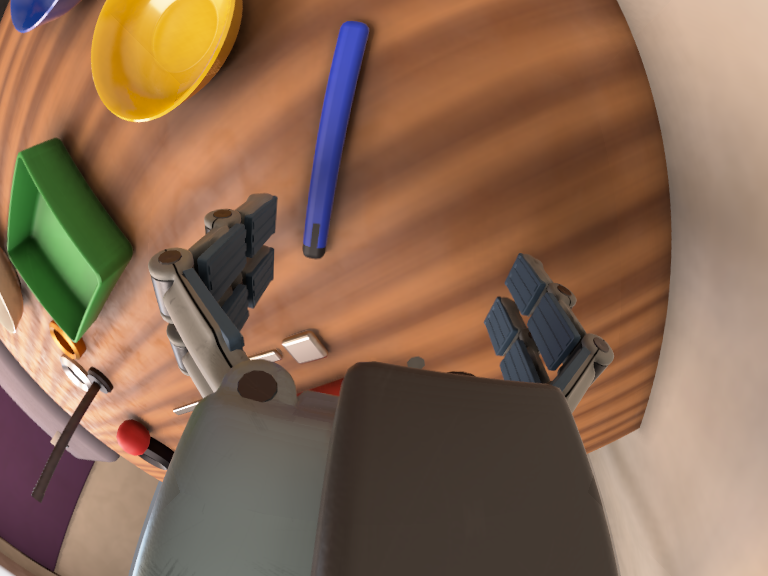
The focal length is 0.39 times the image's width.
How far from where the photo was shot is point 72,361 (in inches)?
11.61

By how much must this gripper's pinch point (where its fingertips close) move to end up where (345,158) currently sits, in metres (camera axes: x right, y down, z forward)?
(-0.025, -0.057, 0.000)

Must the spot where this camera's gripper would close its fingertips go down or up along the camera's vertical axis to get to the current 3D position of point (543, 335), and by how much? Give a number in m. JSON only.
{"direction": "down", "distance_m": 0.031}

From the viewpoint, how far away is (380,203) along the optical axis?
0.164 metres

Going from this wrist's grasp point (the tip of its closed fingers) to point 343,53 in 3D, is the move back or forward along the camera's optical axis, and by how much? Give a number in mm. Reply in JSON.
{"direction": "back", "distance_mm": 40}

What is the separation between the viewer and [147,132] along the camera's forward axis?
0.134 meters

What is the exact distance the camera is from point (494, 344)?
14.9 centimetres

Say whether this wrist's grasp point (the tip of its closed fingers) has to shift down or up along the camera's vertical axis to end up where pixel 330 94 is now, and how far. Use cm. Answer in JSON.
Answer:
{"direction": "up", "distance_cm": 8.0}

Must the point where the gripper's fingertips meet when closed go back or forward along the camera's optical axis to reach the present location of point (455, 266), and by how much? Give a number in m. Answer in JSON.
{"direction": "forward", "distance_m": 0.036}

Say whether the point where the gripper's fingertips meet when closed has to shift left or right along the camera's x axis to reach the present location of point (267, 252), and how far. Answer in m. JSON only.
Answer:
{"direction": "left", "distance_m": 0.061}

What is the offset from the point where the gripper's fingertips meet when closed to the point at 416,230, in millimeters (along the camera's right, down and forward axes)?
(15, -22, 23)

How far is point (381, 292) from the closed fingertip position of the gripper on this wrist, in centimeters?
5.2

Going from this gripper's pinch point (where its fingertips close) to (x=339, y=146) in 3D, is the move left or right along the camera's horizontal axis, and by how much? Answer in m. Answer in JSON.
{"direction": "left", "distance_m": 0.026}

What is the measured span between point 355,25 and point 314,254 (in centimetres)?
12.6

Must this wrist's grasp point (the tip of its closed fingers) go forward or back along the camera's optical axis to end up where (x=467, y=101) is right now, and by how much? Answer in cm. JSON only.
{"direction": "back", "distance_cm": 2.0}

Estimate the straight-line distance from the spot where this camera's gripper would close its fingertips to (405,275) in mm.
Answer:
43

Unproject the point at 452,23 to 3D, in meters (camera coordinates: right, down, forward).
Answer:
(0.034, -0.130, 0.105)

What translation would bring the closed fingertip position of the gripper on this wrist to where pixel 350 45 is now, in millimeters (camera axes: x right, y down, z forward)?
(-20, -100, -42)
